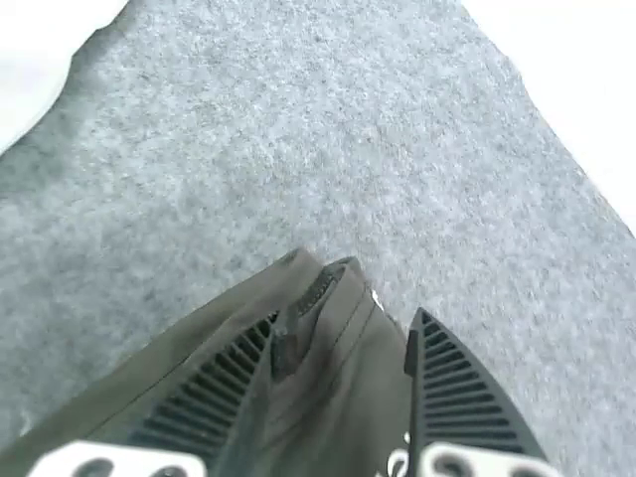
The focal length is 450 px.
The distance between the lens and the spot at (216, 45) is 9.3 inches.
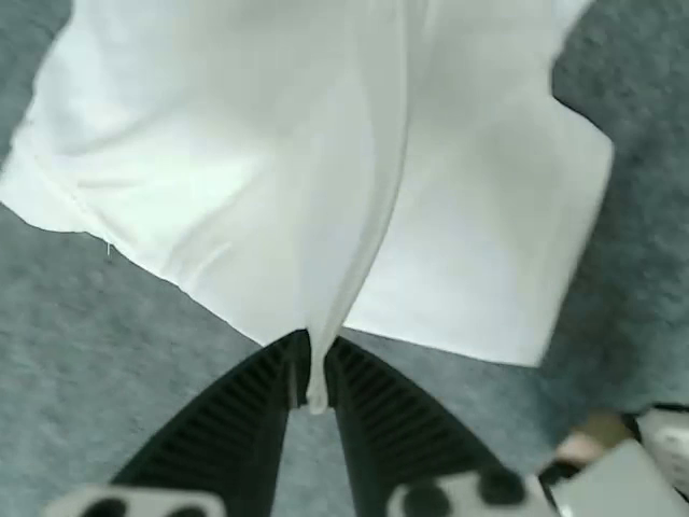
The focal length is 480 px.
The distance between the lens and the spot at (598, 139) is 7.7 inches.
